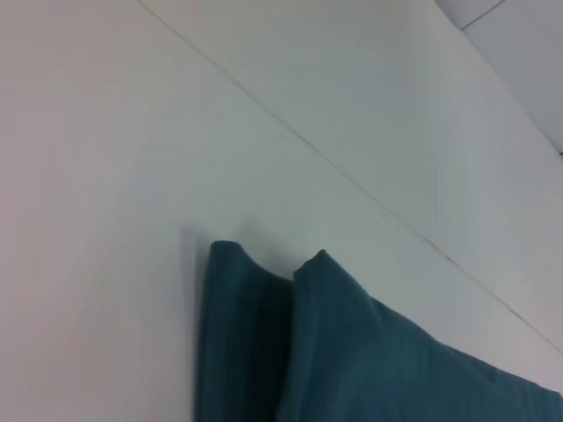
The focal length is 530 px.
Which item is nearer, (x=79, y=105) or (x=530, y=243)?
(x=79, y=105)

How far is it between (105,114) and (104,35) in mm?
47

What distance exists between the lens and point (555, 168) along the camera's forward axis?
975 mm

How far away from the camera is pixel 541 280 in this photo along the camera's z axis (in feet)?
1.980

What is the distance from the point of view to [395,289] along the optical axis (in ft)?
1.137

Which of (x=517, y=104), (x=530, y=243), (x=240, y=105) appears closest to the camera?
(x=240, y=105)

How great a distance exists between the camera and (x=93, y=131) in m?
0.221

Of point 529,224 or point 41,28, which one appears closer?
point 41,28

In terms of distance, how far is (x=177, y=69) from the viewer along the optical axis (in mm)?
282

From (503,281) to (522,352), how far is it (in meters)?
0.071

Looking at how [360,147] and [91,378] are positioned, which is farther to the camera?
[360,147]

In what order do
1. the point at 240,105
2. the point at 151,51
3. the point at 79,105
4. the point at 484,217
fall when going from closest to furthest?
the point at 79,105
the point at 151,51
the point at 240,105
the point at 484,217

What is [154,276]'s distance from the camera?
20.8 centimetres

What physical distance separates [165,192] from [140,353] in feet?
0.244

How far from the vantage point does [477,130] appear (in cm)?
69.0

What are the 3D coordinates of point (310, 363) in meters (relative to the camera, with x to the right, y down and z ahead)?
(0.015, 0.064, 0.233)

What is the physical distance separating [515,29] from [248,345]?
2.826 ft

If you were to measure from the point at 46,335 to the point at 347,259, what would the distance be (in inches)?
7.50

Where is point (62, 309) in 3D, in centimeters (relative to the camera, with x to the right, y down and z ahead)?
(-6.9, 3.1, 17.5)

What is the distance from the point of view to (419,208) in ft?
1.436

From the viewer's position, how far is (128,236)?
20.9 cm

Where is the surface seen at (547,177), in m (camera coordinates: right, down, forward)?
(0.449, -0.063, 0.895)

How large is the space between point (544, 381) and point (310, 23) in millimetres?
366
